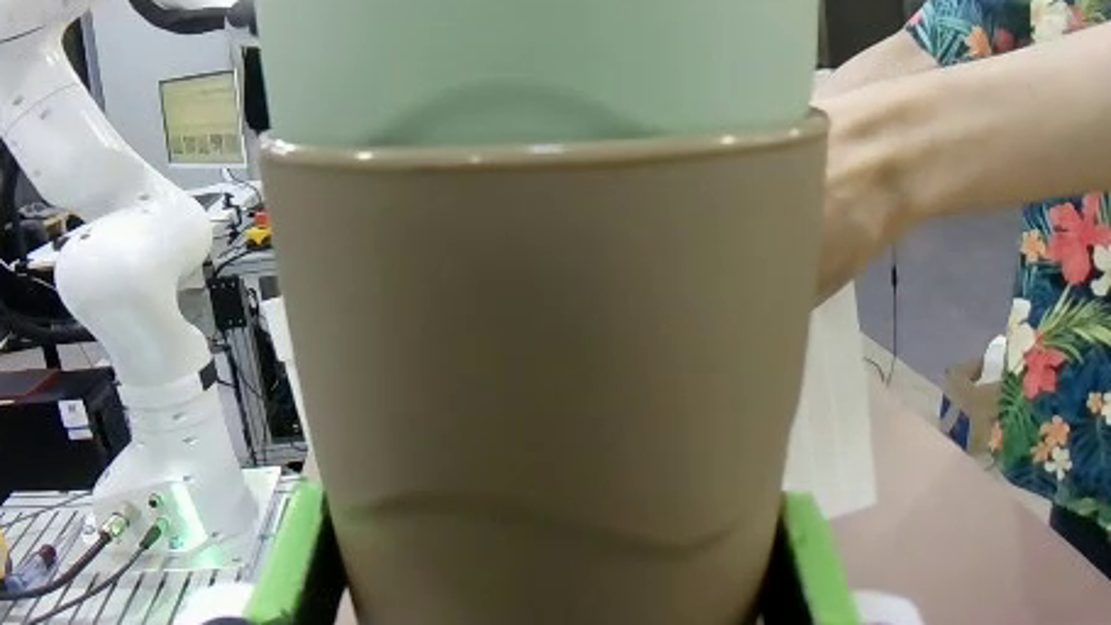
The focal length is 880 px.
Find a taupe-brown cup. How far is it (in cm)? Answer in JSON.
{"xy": [553, 338], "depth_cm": 9.0}
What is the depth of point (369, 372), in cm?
10.2
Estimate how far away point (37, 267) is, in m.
2.354
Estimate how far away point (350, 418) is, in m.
0.105
